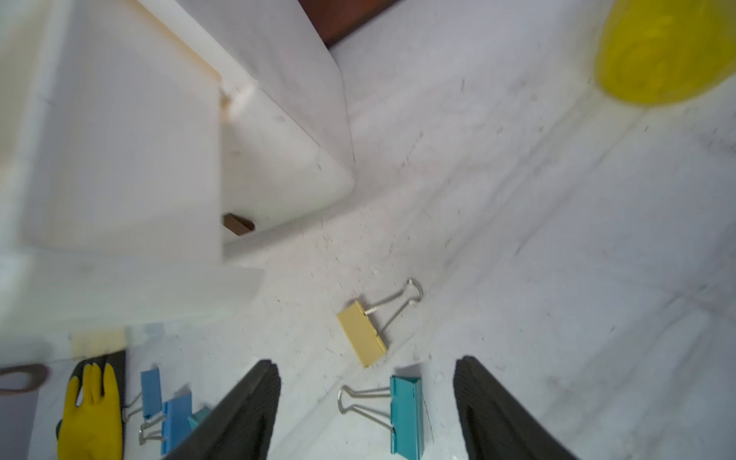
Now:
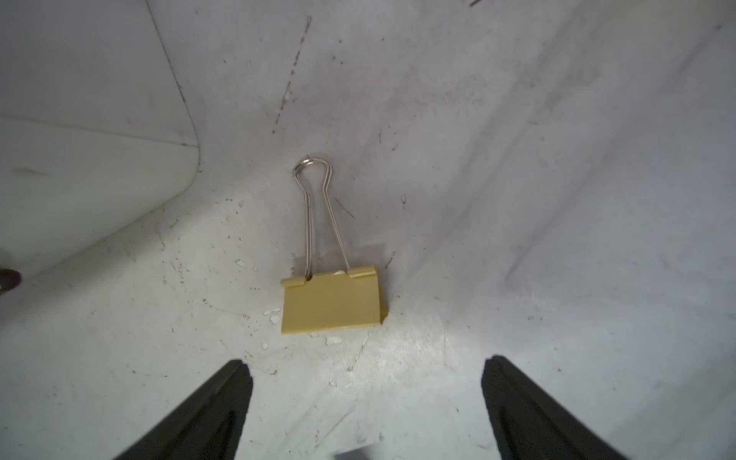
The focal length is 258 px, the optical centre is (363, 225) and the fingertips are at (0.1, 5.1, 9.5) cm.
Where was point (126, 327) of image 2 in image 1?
[284, 272]
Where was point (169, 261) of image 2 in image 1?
[322, 235]
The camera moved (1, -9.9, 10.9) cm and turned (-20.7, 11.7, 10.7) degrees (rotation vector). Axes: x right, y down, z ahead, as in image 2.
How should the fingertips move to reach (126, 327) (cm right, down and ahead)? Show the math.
In image 1: (284, 272)
Lens distortion: small
Corrected for the turn = (284, 272) rotated by (20.7, -11.7, -10.7) degrees = (225, 198)
Disparity in y = 198 − 327 = -129 px
Pixels from centre = 198 − 225 = -27 px
Depth = (focal length × move down − pixels from centre × move ahead) ÷ disparity = (258 × (-9.9) − (-27) × 10.9) ÷ (-129) = (-2554.2 − (-294.3)) ÷ (-129) = -2259.9 ÷ (-129) = 17.5 cm
Right of the camera ≈ -16.1 cm
Down from the camera ≈ 6.5 cm
From the fingertips = (right, down, depth) − fingertips = (-16.1, 6.5, 17.5) − (0.1, 5.1, 9.5) = (-16.2, 1.4, 8.0) cm
Is that point where the fingertips would close? no
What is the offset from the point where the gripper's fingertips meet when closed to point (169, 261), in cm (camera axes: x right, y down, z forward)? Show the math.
In image 1: (322, 235)
Lens distortion: small
Corrected for the turn = (322, 235) rotated by (20.7, -11.7, -10.7) degrees = (255, 151)
Disparity in y = 151 − 261 = -110 px
Pixels from centre = 151 − 225 = -74 px
Depth = (focal length × move down − pixels from centre × move ahead) ÷ disparity = (258 × (-9.9) − (-74) × 10.9) ÷ (-110) = (-2554.2 − (-806.6)) ÷ (-110) = -1747.6 ÷ (-110) = 15.9 cm
Right of the camera = (x − centre x) × depth ÷ focal length = (169 − 363) × 15.9 ÷ 258 = -12.0 cm
Down from the camera = (y − centre y) × depth ÷ focal length = (261 − 225) × 15.9 ÷ 258 = 2.2 cm
From the fingertips = (right, down, depth) − fingertips = (-12.0, 2.2, 15.9) − (0.1, 5.1, 9.5) = (-12.1, -2.9, 6.4) cm
Is that point where the fingertips would close? no
